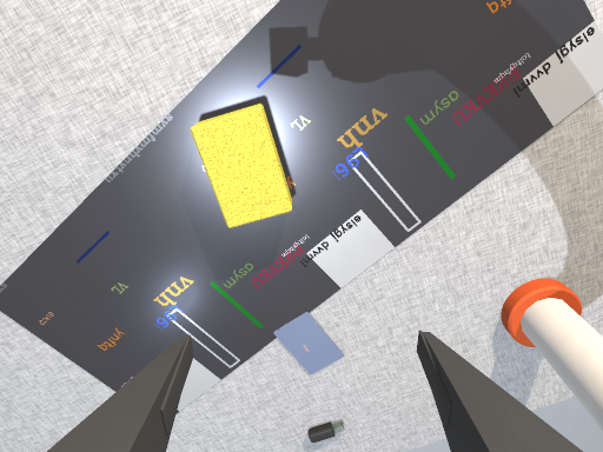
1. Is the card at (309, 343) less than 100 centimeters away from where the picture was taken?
Yes
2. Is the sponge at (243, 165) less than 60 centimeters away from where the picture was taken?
Yes
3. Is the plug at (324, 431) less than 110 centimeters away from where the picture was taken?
Yes
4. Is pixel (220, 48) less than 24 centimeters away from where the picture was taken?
No
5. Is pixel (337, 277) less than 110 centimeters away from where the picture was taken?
Yes
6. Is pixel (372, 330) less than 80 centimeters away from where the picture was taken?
Yes
